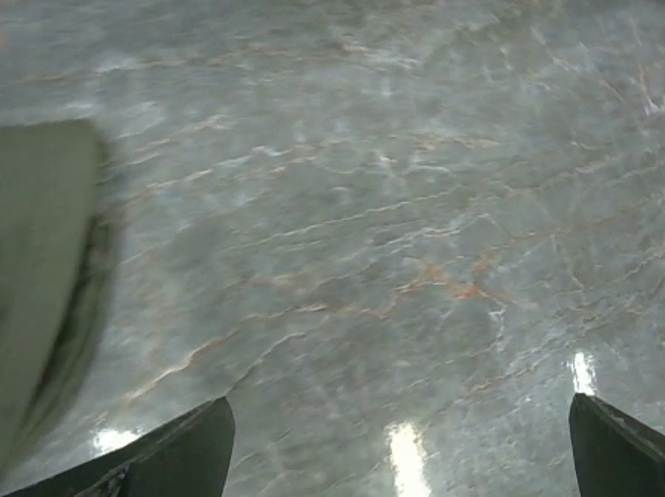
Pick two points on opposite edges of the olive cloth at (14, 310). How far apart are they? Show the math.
Real size ≈ 13.7 cm
Edge pixels: (14, 127), (14, 463)
Size in the image = 463 − 127 = 336 px
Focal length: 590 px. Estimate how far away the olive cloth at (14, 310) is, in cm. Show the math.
Distance from the camera = focal length × real size ÷ size in the image = 590 × 13.7 ÷ 336 = 24.1 cm
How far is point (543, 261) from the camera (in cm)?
33.5
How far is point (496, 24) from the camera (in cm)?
34.3
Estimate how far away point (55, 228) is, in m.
0.23
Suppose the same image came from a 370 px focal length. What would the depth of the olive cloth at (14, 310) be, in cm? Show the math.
Distance from the camera = focal length × real size ÷ size in the image = 370 × 13.7 ÷ 336 = 15.1 cm
